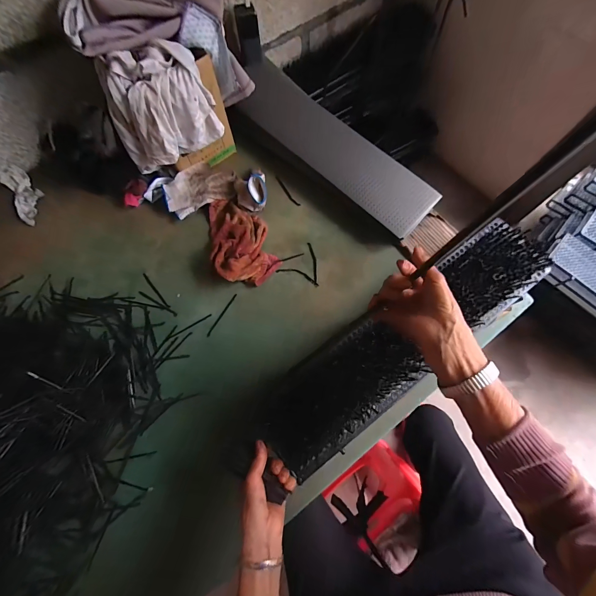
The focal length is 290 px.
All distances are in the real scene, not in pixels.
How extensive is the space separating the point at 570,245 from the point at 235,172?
42.58 inches

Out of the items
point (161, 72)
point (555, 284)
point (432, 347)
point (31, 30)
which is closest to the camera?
point (432, 347)

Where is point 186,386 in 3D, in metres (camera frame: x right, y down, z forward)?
(-0.228, 0.181, 0.603)

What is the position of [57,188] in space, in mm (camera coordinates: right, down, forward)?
(-594, -271, 727)

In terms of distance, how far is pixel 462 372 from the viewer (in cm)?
31.5

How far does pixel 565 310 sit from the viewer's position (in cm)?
104.9

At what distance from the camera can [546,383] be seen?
3.904 ft

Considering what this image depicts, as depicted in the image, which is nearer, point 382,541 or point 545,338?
point 382,541

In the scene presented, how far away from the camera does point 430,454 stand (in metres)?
0.613

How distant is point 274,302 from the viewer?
0.664 metres

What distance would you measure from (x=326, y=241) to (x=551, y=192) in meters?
1.168

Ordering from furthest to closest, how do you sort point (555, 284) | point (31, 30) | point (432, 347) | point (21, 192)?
1. point (555, 284)
2. point (21, 192)
3. point (31, 30)
4. point (432, 347)

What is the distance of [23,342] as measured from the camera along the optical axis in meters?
0.593

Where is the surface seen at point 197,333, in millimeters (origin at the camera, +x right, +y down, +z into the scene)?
(-217, 76, 636)

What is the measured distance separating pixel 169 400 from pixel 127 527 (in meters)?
0.224

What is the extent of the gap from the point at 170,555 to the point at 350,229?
0.729 metres

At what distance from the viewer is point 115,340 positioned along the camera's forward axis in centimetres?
63.7

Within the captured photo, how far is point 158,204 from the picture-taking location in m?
0.728

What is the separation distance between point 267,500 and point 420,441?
388 mm

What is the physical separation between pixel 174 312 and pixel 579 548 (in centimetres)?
67.0

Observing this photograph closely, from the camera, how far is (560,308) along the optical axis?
1054 mm

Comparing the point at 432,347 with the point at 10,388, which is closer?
the point at 432,347
